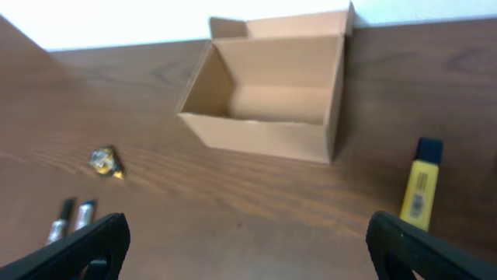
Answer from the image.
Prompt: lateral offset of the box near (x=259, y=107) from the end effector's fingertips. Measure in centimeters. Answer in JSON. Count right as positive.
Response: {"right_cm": 2.0}

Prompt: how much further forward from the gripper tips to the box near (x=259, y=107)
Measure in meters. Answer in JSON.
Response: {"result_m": 0.330}

